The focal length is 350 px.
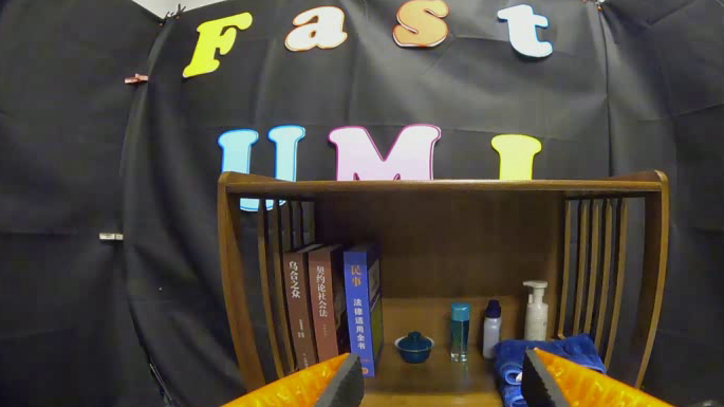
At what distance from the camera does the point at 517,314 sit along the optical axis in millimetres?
642

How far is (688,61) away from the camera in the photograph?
602 millimetres

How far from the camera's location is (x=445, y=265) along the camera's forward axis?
26.89 inches

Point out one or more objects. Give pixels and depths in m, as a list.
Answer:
- wooden cabinet (443, 288): 0.679 m
- countertop (434, 396): 0.460 m

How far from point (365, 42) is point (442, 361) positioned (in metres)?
1.141

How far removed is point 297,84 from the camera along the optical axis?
1.130 metres

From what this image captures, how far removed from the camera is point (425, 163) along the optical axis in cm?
104.0

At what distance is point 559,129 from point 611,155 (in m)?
0.218

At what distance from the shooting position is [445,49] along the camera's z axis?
1077 mm

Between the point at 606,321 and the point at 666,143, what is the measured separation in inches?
30.28

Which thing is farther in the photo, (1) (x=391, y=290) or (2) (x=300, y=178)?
(2) (x=300, y=178)

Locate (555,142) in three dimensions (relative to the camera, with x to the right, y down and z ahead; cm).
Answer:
(61.2, -23.7, 97.6)

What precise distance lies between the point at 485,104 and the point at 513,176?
287 millimetres

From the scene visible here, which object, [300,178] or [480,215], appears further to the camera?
[300,178]

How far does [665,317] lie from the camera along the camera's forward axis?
2.202 ft

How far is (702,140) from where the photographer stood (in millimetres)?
589

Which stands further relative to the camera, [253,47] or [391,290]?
[253,47]

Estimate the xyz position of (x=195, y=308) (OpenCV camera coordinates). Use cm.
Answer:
(-63.3, 41.6, 111.3)
